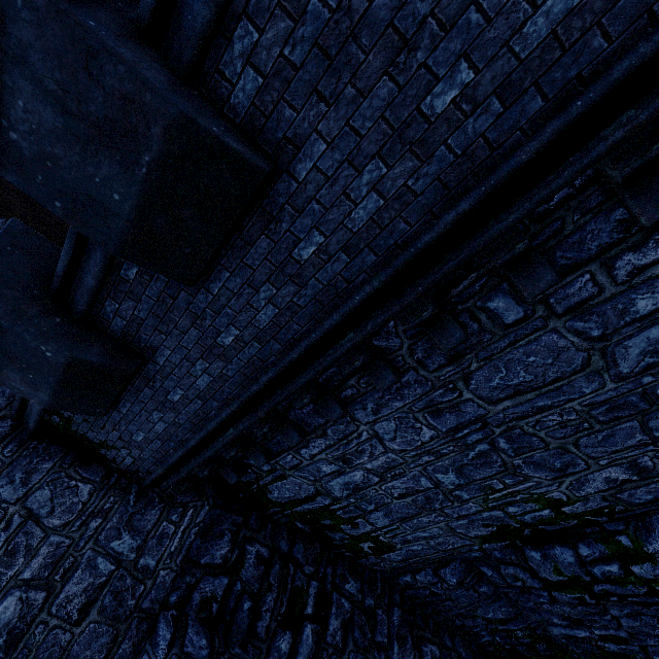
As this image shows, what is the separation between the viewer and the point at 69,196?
8.14 feet

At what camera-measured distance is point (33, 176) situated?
2436 mm

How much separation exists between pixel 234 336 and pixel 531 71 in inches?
132

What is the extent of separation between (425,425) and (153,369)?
3.86m

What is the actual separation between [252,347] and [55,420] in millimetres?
4273

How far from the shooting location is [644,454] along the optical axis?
4484mm

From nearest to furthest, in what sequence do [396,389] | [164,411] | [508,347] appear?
[508,347]
[396,389]
[164,411]

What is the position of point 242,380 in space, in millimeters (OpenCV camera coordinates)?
(-1100, 644, 4164)

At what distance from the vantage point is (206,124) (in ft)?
7.06

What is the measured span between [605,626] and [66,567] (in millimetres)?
9806

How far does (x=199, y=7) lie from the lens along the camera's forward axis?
6.82ft

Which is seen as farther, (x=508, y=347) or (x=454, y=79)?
(x=508, y=347)

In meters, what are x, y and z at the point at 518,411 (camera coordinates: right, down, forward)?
(2.52, 1.09, 4.39)

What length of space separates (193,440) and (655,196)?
5970mm

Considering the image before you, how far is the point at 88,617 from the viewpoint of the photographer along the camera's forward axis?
5.18 metres

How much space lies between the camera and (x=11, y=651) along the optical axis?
180 inches

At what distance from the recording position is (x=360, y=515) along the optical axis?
675cm

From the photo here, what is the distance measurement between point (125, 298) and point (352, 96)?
308 centimetres

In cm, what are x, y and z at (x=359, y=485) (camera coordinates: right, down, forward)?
(56, 289, 609)

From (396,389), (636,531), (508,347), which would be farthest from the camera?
(636,531)

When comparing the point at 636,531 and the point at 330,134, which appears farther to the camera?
the point at 636,531

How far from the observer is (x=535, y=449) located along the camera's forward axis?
4770 mm
